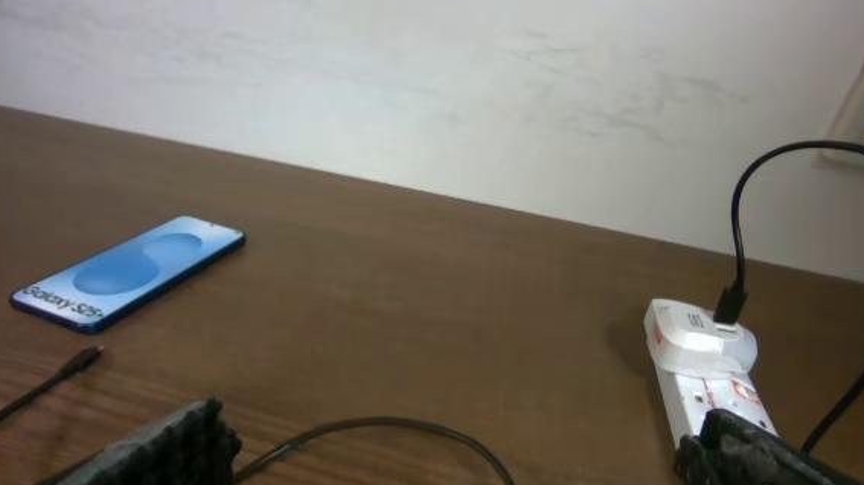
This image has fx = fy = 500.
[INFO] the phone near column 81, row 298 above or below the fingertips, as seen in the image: Above.
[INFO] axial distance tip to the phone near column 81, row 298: 23.0 centimeters.
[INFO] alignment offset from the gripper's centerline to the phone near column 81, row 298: Left by 27.5 centimeters and down by 10.6 centimeters.
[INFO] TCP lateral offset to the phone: Left by 27.5 centimeters.
